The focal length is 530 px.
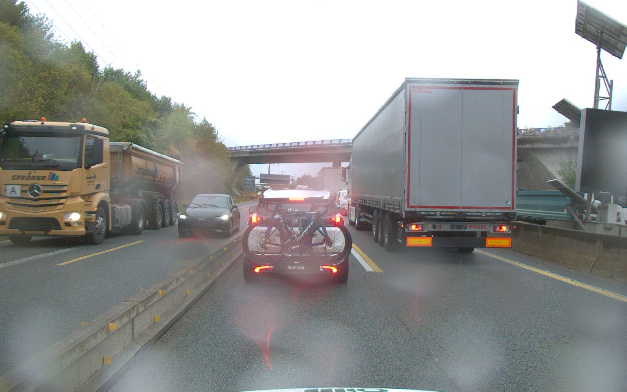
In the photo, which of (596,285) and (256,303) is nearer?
(256,303)

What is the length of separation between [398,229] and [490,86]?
3598 mm

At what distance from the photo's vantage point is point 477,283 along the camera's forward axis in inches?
367

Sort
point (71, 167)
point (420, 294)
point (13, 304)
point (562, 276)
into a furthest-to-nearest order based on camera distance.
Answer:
1. point (71, 167)
2. point (562, 276)
3. point (420, 294)
4. point (13, 304)

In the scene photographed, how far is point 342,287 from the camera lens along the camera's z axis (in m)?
7.81

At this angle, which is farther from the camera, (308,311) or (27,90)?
(27,90)

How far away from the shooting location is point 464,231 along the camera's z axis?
14174 mm

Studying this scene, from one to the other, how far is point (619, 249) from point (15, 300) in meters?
10.7

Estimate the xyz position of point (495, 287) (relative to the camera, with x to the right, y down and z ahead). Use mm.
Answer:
(2954, 1512, 8811)

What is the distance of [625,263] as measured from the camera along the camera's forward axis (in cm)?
1024

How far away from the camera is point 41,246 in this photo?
571 inches

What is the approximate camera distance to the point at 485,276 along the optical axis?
10912 millimetres

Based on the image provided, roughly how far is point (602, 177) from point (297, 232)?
916 cm

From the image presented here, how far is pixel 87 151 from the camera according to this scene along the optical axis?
16.8 m

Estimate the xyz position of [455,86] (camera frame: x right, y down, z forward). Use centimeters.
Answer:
(300, -223, 1158)

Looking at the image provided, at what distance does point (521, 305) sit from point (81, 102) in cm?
3620

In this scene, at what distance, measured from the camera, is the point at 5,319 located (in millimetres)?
6142

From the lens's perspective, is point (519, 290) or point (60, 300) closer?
point (60, 300)

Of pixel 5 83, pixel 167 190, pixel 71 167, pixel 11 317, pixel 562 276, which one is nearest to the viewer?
pixel 11 317

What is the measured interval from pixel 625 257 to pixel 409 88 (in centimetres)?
539

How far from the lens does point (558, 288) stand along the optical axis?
29.1 feet

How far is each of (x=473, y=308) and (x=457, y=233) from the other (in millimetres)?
7165

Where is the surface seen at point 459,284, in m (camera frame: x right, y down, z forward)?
(2.43, 1.50, 9.07)
